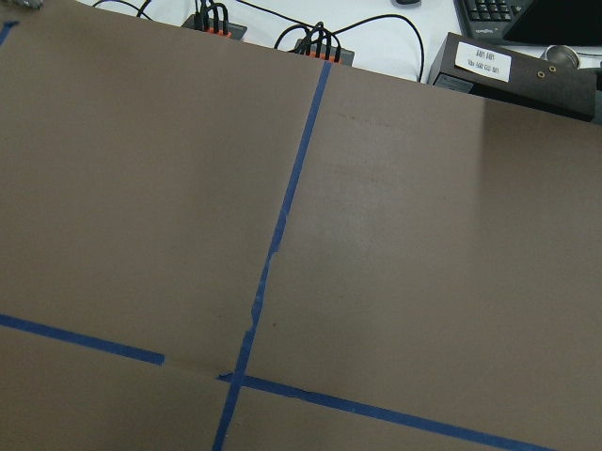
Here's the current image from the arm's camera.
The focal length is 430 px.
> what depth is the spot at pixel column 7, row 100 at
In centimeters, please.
50.5
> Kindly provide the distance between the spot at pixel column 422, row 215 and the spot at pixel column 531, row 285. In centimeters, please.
13.7
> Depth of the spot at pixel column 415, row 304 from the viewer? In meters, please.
0.452
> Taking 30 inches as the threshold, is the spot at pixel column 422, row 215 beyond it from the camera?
no
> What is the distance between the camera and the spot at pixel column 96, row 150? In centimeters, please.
48.9
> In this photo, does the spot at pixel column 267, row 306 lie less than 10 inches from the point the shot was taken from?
no
